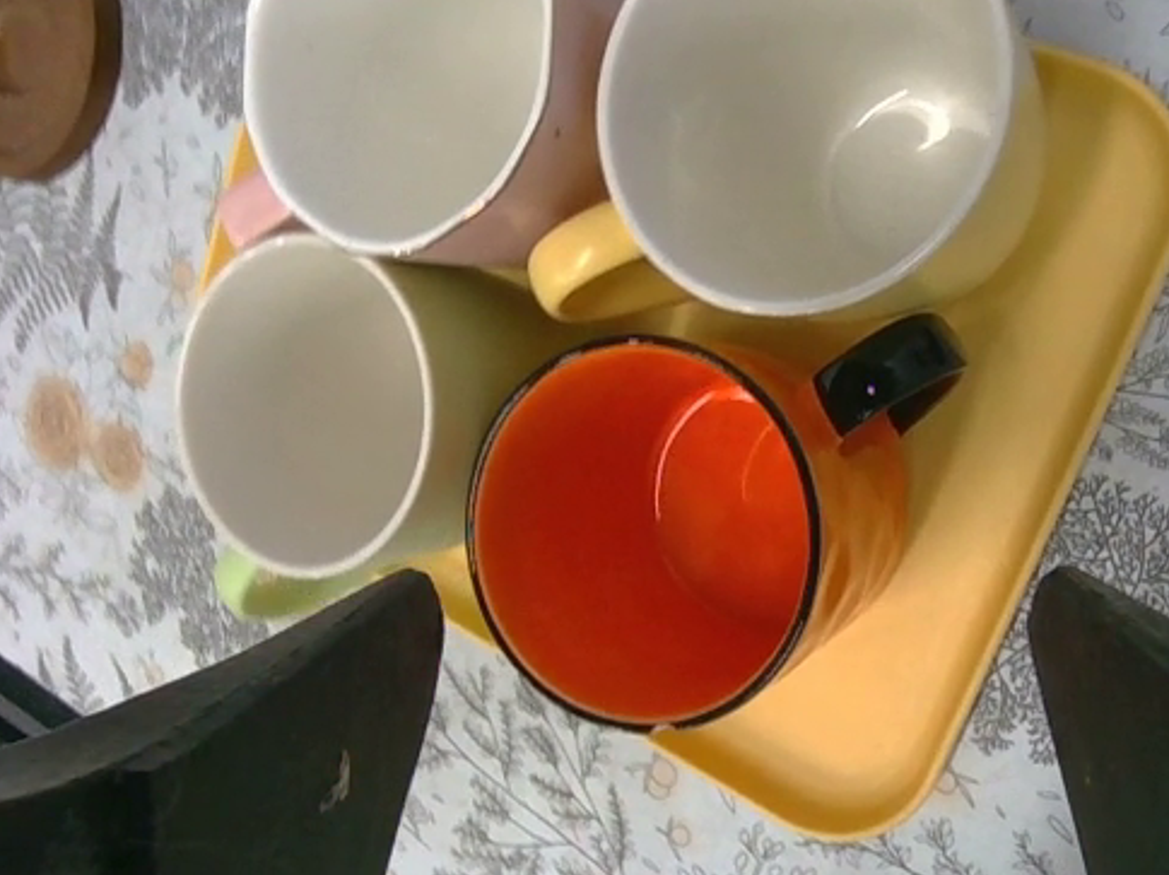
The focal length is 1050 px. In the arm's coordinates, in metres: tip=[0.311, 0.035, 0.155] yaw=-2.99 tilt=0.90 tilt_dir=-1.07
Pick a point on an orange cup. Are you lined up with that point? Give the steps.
Orange cup: pixel (690, 476)
Spot straight below the gripper: (957, 506)
Offset right in the picture ≈ -0.077 m
Offset up in the picture ≈ 0.008 m
Picture right, in the arm's axes = (cos(yaw), sin(yaw)) = (cos(-2.99), sin(-2.99)) = (-0.989, -0.151)
Picture up, in the arm's axes = (-sin(yaw), cos(yaw)) = (0.151, -0.989)
Move = offset right × picture right + offset up × picture up = -0.077 × (-0.989, -0.151) + 0.008 × (0.151, -0.989) = (0.077, 0.004) m
Goal = tip + move = (0.311, 0.035) + (0.077, 0.004) = (0.388, 0.039) m
Distance to move = √(0.077² + 0.004²) = 0.077 m
Lined up (within 0.02 m)? 0.077 ≥ 0.02, so no
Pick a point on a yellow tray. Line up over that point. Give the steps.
Yellow tray: pixel (832, 750)
Spot straight below the gripper: (957, 506)
Offset right in the picture ≈ -0.036 m
Offset up in the picture ≈ -0.072 m
Picture right, in the arm's axes = (cos(yaw), sin(yaw)) = (cos(-2.99), sin(-2.99)) = (-0.989, -0.151)
Picture up, in the arm's axes = (-sin(yaw), cos(yaw)) = (0.151, -0.989)
Move = offset right × picture right + offset up × picture up = -0.036 × (-0.989, -0.151) + (-0.072) × (0.151, -0.989) = (0.025, 0.077) m
Goal = tip + move = (0.311, 0.035) + (0.025, 0.077) = (0.336, 0.112) m
Distance to move = √(0.025² + 0.077²) = 0.081 m
Lined up before the move (within 0.02 m)? 0.081 ≥ 0.02, so no
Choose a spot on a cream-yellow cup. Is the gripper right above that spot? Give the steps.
Cream-yellow cup: pixel (818, 102)
Spot straight below the gripper: (957, 506)
Offset right in the picture ≈ -0.030 m
Offset up in the picture ≈ 0.105 m
Picture right, in the arm's axes = (cos(yaw), sin(yaw)) = (cos(-2.99), sin(-2.99)) = (-0.989, -0.151)
Picture up, in the arm's axes = (-sin(yaw), cos(yaw)) = (0.151, -0.989)
Move = offset right × picture right + offset up × picture up = -0.030 × (-0.989, -0.151) + 0.105 × (0.151, -0.989) = (0.046, -0.099) m
Goal = tip + move = (0.311, 0.035) + (0.046, -0.099) = (0.357, -0.064) m
Distance to move = √(0.046² + (-0.099)²) = 0.109 m
Lined up (within 0.02 m)? 0.109 ≥ 0.02, so no
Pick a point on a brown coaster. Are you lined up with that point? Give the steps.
Brown coaster: pixel (25, 3)
Spot straight below the gripper: (957, 506)
Offset right in the picture ≈ -0.376 m
Offset up in the picture ≈ 0.194 m
Picture right, in the arm's axes = (cos(yaw), sin(yaw)) = (cos(-2.99), sin(-2.99)) = (-0.989, -0.151)
Picture up, in the arm's axes = (-sin(yaw), cos(yaw)) = (0.151, -0.989)
Move = offset right × picture right + offset up × picture up = -0.376 × (-0.989, -0.151) + 0.194 × (0.151, -0.989) = (0.401, -0.135) m
Goal = tip + move = (0.311, 0.035) + (0.401, -0.135) = (0.712, -0.100) m
Distance to move = √(0.401² + (-0.135)²) = 0.423 m
Lined up (within 0.02 m)? 0.423 ≥ 0.02, so no
